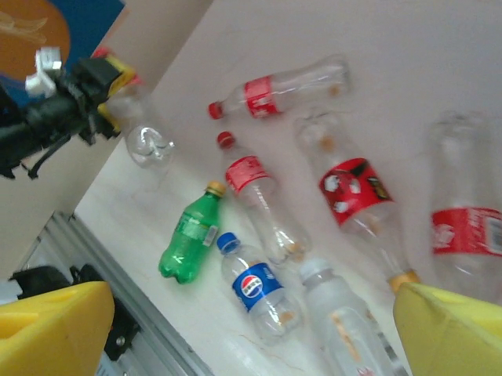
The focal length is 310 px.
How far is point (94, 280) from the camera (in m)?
0.573
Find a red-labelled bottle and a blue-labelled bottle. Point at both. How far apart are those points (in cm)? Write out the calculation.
Red-labelled bottle: pixel (363, 207), depth ≈ 33.5 cm
Blue-labelled bottle: pixel (274, 313), depth ≈ 35.6 cm
Offset in the image plane ≈ 15.6 cm
Depth offset = 35.6 - 33.5 = 2.1 cm
Straight-line distance = √(offset in the image plane² + depth offset²) = √(15.6² + 2.1²) = 15.7 cm
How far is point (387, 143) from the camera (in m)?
0.418
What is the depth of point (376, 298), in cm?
35.9
